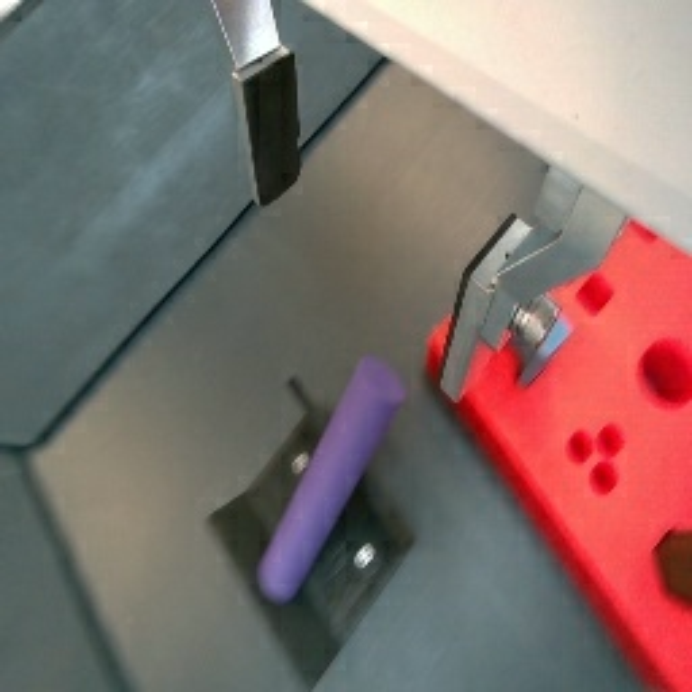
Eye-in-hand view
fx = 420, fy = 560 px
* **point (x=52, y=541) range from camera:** 368 millimeters
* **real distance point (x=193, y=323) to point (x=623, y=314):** 367 millimeters
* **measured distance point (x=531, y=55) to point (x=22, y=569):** 440 millimeters
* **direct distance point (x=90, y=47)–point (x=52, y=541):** 328 millimeters
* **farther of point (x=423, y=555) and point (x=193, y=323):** point (x=193, y=323)
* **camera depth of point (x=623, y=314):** 307 millimeters
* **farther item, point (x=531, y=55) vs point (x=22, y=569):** point (x=22, y=569)
